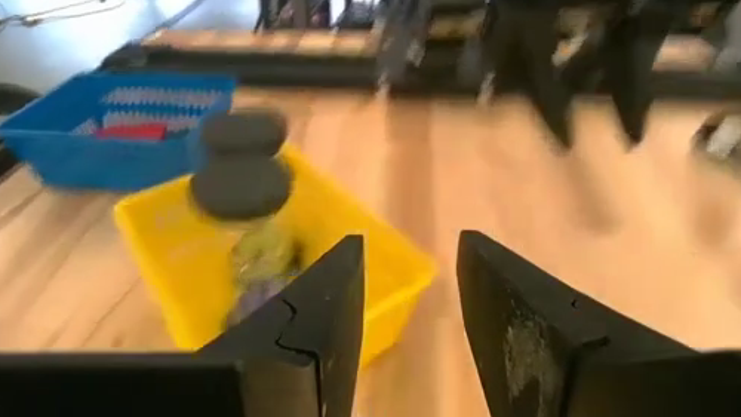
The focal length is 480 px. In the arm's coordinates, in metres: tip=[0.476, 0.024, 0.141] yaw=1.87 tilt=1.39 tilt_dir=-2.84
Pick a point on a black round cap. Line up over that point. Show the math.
Black round cap: at (239, 186)
Where the gripper would land: below the image
Gap right in the image ~ -0.069 m
Gap up in the image ~ 0.092 m
Image right, in the arm's axes = (cos(yaw), sin(yaw)) = (cos(1.87), sin(1.87)) = (-0.295, 0.956)
Image up, in the arm's axes = (-sin(yaw), cos(yaw)) = (-0.956, -0.295)
Move = gap right * image right + gap up * image up = -0.069 * (-0.295, 0.956) + 0.092 * (-0.956, -0.295) = (-0.068, -0.093) m
Target = tip + move = (0.476, 0.024) + (-0.068, -0.093) = (0.408, -0.069) m
Distance to move = sqrt((-0.068)**2 + (-0.093)**2) = 0.115 m
Lined up before the move (within 0.02 m)? 0.115 >= 0.02, so no
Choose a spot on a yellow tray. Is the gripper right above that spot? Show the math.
Yellow tray: at (177, 242)
Where the gripper would land: below the image
Gap right in the image ~ -0.130 m
Gap up in the image ~ 0.144 m
Image right, in the arm's axes = (cos(yaw), sin(yaw)) = (cos(1.87), sin(1.87)) = (-0.295, 0.956)
Image up, in the arm's axes = (-sin(yaw), cos(yaw)) = (-0.956, -0.295)
Move = gap right * image right + gap up * image up = -0.130 * (-0.295, 0.956) + 0.144 * (-0.956, -0.295) = (-0.099, -0.167) m
Target = tip + move = (0.476, 0.024) + (-0.099, -0.167) = (0.377, -0.143) m
Distance to move = sqrt((-0.099)**2 + (-0.167)**2) = 0.194 m
Lined up (within 0.02 m)? 0.194 >= 0.02, so no
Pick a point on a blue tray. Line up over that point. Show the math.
Blue tray: at (77, 161)
Where the gripper would land: below the image
Gap right in the image ~ -0.233 m
Gap up in the image ~ 0.228 m
Image right, in the arm's axes = (cos(yaw), sin(yaw)) = (cos(1.87), sin(1.87)) = (-0.295, 0.956)
Image up, in the arm's axes = (-sin(yaw), cos(yaw)) = (-0.956, -0.295)
Move = gap right * image right + gap up * image up = -0.233 * (-0.295, 0.956) + 0.228 * (-0.956, -0.295) = (-0.149, -0.290) m
Target = tip + move = (0.476, 0.024) + (-0.149, -0.290) = (0.327, -0.266) m
Distance to move = sqrt((-0.149)**2 + (-0.290)**2) = 0.326 m
Lined up before the move (within 0.02 m)? 0.326 >= 0.02, so no
